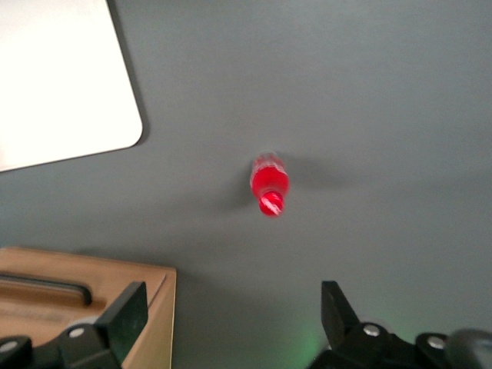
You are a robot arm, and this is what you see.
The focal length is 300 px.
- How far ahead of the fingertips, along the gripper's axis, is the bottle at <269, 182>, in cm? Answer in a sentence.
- The approach-axis offset between the TCP and the bottle at <269, 182> is 20.5 cm.
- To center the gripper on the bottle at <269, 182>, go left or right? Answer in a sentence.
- Horizontally, the bottle at <269, 182> is offset from the gripper to the right.
